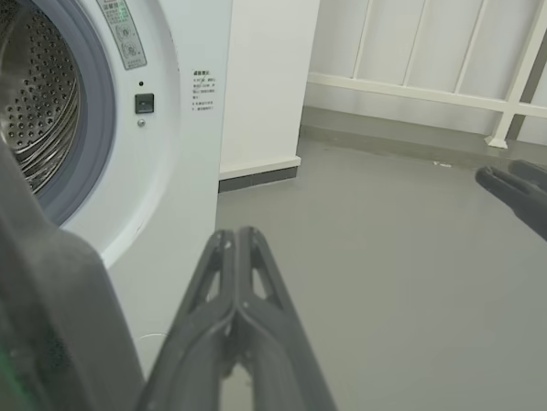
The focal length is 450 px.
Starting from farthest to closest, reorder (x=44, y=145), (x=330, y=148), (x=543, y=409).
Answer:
(x=330, y=148) > (x=543, y=409) > (x=44, y=145)

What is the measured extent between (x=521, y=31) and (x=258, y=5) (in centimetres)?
89.8

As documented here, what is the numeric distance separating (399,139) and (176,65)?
1.488 metres

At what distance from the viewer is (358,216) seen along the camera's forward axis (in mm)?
1278

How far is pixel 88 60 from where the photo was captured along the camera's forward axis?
0.446 meters

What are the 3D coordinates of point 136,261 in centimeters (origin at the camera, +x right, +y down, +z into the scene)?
(-17.7, 7.3, 57.1)

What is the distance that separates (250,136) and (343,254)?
1.471ft

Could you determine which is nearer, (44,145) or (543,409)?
(44,145)

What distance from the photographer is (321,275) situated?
3.394 ft

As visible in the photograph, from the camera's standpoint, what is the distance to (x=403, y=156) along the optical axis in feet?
5.581

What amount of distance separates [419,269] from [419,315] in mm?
167

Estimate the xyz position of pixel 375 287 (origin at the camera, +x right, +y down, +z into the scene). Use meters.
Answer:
(0.225, 0.184, 1.021)

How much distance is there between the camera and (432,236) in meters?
1.233

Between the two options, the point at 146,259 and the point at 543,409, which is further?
the point at 543,409

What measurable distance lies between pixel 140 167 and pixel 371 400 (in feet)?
1.773

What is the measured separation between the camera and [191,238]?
23.72 inches

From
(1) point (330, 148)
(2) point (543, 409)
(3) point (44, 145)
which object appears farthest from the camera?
(1) point (330, 148)

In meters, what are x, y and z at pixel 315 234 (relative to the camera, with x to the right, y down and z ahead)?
(0.106, 0.076, 1.178)

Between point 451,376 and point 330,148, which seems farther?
point 330,148

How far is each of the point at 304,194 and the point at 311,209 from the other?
0.289ft

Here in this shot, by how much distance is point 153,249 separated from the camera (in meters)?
0.578

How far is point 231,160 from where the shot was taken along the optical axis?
4.251 ft

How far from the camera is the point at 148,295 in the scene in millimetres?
612
